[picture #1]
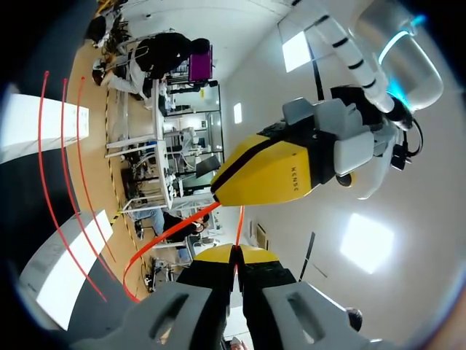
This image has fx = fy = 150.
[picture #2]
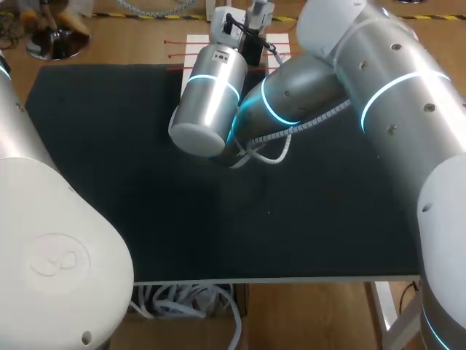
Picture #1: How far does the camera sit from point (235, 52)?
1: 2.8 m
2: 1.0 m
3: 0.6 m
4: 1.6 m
1: 2.8 m
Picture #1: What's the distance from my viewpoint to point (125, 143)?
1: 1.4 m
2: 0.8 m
1: 1.4 m
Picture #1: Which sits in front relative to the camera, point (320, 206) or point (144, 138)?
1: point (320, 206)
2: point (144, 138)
2: point (144, 138)
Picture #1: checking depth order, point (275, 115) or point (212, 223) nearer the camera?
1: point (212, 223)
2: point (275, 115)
2: point (275, 115)
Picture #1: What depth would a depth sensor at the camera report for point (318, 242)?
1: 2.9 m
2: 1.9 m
2: 1.9 m
